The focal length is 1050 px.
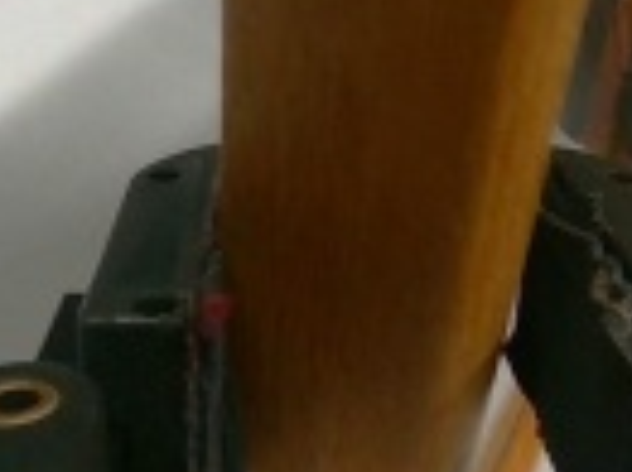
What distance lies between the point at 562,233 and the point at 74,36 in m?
0.184

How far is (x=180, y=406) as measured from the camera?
0.078 metres

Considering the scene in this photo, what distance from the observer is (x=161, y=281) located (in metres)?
0.082

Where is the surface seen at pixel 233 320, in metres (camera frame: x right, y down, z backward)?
(-0.007, 0.007, -0.089)

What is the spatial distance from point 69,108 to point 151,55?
0.030 m

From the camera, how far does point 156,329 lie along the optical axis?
7.6 centimetres

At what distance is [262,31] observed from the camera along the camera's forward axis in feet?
0.241

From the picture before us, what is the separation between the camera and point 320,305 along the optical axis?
0.083m

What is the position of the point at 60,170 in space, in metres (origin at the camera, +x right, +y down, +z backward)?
(-0.055, -0.014, -0.222)

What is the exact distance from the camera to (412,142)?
71 mm

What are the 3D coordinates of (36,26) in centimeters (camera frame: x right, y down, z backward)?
(-6.8, -5.1, -25.0)

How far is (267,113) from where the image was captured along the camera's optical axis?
76 millimetres

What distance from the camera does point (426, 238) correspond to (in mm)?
75

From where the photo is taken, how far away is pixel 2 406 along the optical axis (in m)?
0.074
